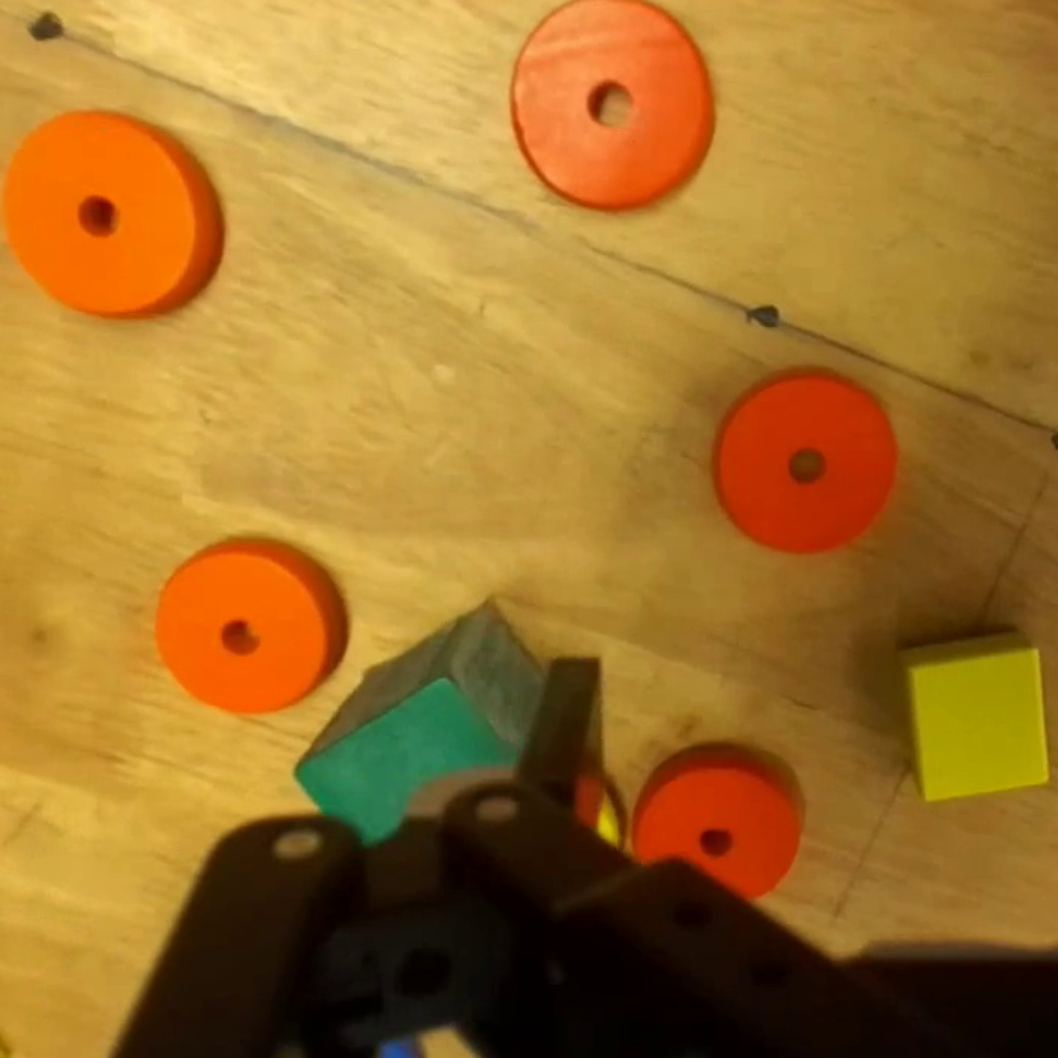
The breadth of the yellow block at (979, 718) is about 2.8 centimeters.
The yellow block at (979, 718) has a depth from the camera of 23.0 centimeters.
